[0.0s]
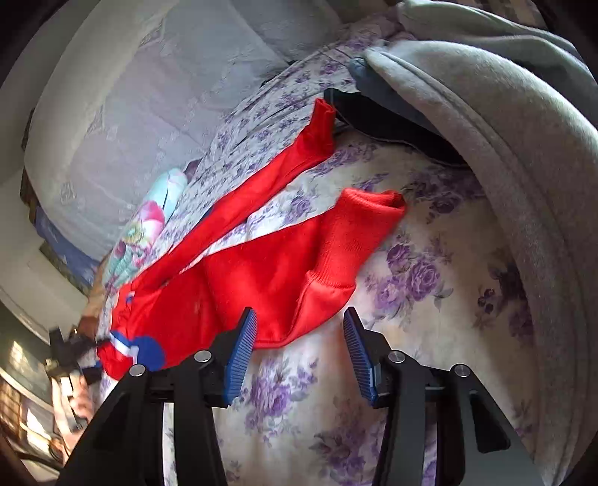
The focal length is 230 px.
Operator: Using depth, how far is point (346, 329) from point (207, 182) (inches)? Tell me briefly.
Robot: Just about 27.0 in.
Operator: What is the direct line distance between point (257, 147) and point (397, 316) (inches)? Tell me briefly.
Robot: ~20.8 in
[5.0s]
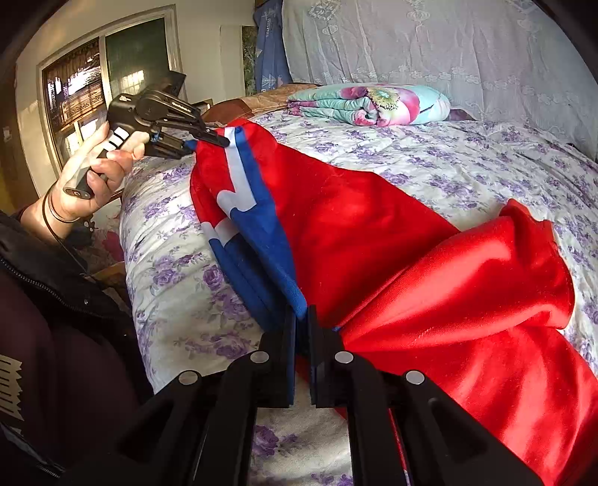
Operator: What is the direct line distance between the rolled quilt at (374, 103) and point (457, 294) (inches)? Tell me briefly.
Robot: My estimate is 20.1 in.
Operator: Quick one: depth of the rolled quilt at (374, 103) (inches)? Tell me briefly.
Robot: Depth: 17.5 in.
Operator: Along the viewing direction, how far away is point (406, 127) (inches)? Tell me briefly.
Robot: About 19.6 in from the camera.
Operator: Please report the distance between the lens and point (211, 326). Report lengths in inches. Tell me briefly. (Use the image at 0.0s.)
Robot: Around 7.7 in.
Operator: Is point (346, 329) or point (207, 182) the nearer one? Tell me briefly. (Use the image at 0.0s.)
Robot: Point (346, 329), I think.
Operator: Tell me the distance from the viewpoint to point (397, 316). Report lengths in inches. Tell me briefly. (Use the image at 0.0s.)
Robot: About 4.2 in from the camera.
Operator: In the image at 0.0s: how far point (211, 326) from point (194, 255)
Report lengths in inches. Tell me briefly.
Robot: Close to 6.7 in.
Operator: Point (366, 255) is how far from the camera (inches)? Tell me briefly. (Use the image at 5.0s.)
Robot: Point (366, 255) sits about 6.2 in away.
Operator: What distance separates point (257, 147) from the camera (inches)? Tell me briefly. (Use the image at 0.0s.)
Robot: I'd estimate 20.3 in.
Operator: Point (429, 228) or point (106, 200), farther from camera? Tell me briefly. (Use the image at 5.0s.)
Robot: Point (106, 200) is further.
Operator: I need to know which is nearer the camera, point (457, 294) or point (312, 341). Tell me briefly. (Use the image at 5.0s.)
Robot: The closer one is point (312, 341).
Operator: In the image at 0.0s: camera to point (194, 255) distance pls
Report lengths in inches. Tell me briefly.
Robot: 13.0 in, roughly.
